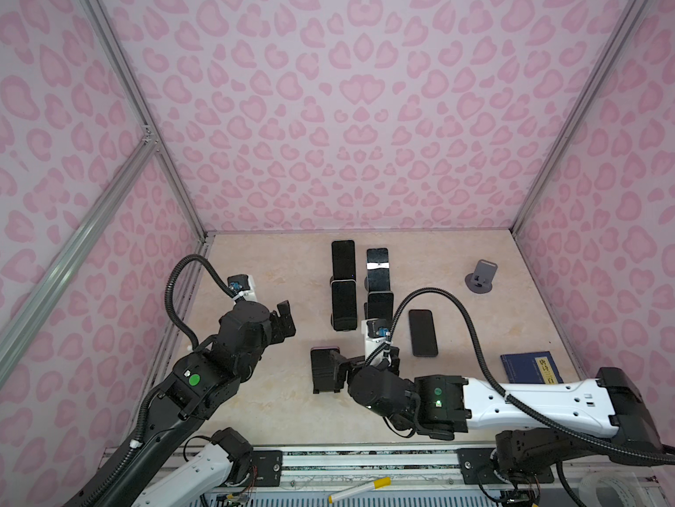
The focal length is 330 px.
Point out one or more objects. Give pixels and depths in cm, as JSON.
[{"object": "white cable coil", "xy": [629, 484], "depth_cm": 68.9}, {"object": "diagonal aluminium frame bar", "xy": [145, 146], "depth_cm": 89.2}]
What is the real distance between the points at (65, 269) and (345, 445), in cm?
69.9
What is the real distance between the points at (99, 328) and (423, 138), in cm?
99.0
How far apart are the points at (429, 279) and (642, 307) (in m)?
0.53
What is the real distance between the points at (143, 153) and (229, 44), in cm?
35.7
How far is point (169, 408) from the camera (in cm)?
43.9
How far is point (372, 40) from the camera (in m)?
0.81
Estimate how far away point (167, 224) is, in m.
1.05
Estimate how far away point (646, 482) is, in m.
0.74
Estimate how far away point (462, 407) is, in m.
0.47
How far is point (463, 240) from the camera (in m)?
1.21
